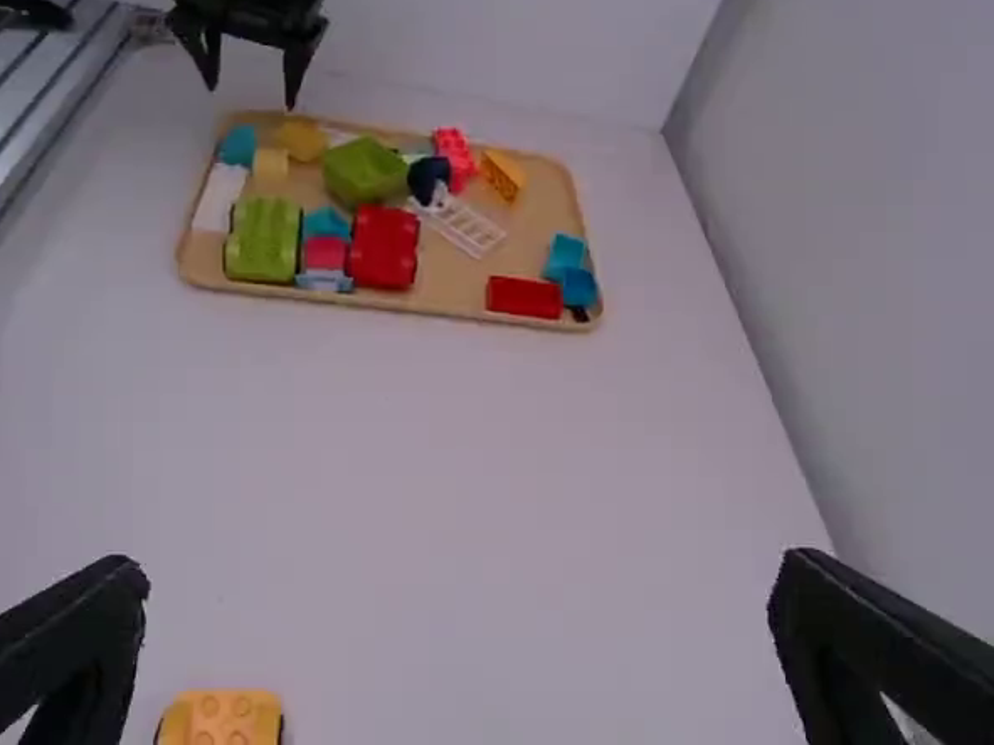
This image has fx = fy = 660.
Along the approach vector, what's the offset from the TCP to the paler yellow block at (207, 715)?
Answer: The axial distance from the jaws to the paler yellow block at (207, 715) is 0.14 metres.
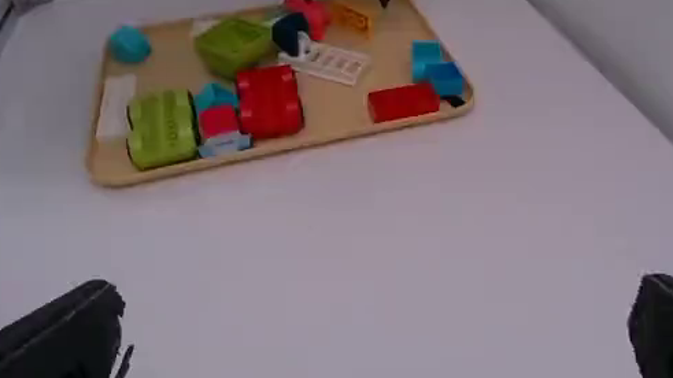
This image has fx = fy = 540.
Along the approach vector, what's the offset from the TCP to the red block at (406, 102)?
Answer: The axial distance from the jaws to the red block at (406, 102) is 0.41 metres.
